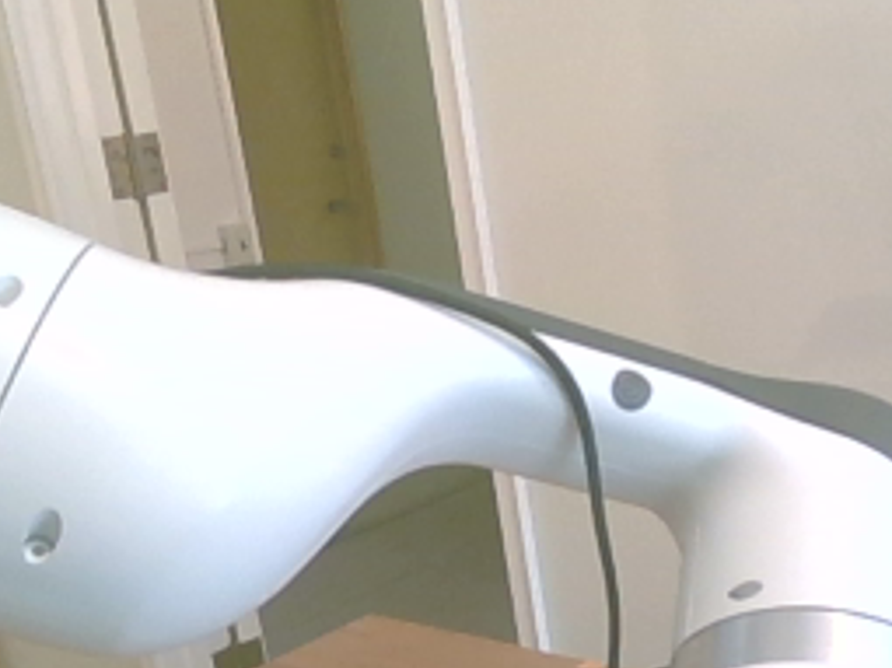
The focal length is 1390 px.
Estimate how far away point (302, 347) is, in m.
0.38
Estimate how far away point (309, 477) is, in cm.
37.2
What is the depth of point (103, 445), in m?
0.34
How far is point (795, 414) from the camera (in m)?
0.48
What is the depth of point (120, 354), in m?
0.35
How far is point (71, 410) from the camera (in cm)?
33.7
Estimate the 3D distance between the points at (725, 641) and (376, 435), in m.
0.13
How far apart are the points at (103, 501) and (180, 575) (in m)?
0.03
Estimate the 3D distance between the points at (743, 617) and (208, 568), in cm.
16.7
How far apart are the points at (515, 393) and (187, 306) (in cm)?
11.6
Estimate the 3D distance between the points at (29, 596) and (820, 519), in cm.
23.9
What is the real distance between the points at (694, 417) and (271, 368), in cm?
15.6
